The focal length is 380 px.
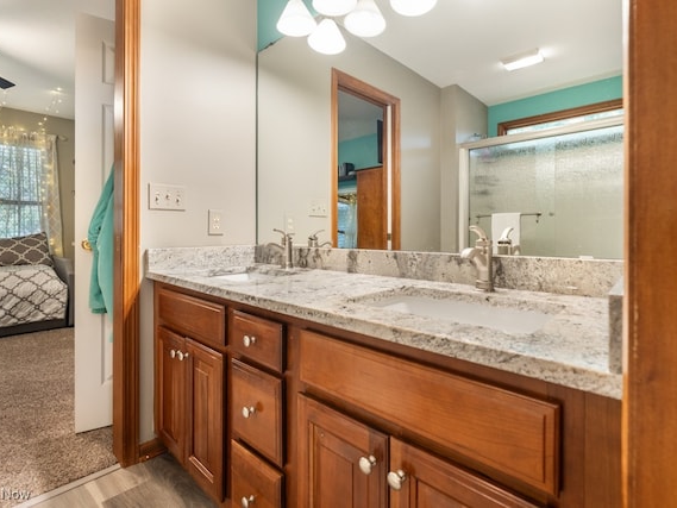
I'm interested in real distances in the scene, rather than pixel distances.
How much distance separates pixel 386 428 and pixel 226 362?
635 mm

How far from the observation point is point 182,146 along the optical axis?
1.71m

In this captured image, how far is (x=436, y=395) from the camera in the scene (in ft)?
2.08

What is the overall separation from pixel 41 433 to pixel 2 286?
7.55ft

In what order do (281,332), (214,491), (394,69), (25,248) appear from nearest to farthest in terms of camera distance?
(281,332) < (214,491) < (394,69) < (25,248)

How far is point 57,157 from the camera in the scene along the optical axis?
16.0 feet

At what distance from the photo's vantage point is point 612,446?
48 cm

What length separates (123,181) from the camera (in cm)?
154

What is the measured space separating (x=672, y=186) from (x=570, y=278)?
2.59ft

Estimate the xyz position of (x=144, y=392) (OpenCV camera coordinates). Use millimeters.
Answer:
(-831, 593, 1642)

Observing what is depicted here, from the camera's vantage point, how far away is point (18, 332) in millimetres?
3542

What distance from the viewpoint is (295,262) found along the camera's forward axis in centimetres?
186

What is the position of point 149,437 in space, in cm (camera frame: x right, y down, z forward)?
(-82, 80, 166)

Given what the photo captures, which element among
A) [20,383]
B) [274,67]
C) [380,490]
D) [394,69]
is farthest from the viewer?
[20,383]

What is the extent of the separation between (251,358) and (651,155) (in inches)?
38.7

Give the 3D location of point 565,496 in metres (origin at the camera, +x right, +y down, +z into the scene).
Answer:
(0.31, 0.33, 0.52)

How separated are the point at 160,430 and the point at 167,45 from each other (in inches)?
65.0

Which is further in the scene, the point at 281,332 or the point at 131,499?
the point at 131,499

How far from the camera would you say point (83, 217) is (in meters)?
1.89

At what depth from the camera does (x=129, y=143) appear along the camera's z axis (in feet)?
5.05

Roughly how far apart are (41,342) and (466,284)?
12.2 ft

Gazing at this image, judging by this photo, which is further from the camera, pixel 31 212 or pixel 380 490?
pixel 31 212

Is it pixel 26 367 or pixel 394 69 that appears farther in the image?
pixel 26 367
